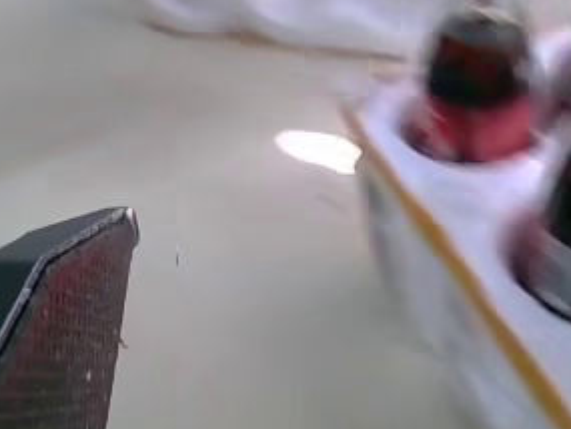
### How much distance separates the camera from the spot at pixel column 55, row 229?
Approx. 0.088 meters

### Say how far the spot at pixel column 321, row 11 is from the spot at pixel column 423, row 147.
Approx. 0.267 meters

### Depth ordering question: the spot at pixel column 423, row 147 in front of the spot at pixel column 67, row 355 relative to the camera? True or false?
False

